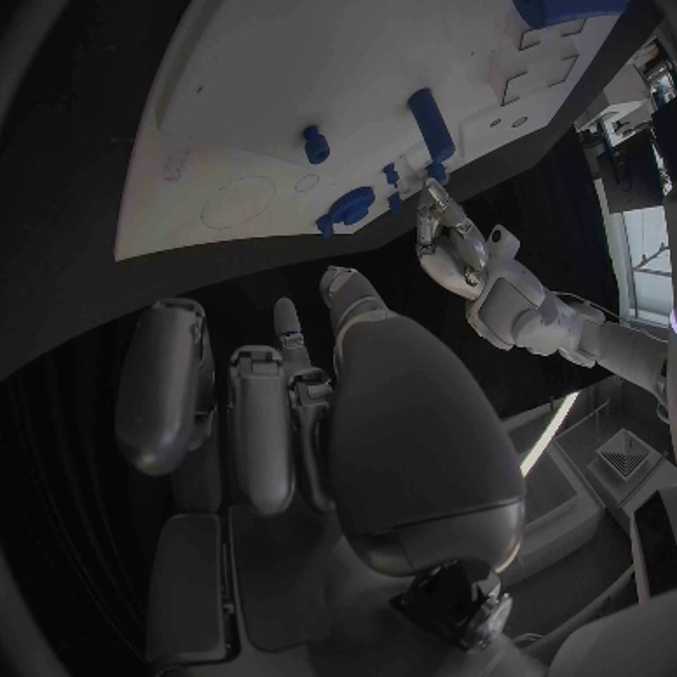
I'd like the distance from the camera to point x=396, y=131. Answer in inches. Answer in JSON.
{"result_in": 5.6}
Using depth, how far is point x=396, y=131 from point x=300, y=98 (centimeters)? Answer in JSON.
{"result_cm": 8.9}
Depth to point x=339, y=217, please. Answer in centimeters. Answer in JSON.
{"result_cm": 27.7}
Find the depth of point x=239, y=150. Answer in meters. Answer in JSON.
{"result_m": 0.117}
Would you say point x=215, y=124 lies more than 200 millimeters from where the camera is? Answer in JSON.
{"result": false}
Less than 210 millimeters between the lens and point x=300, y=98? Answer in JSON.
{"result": true}
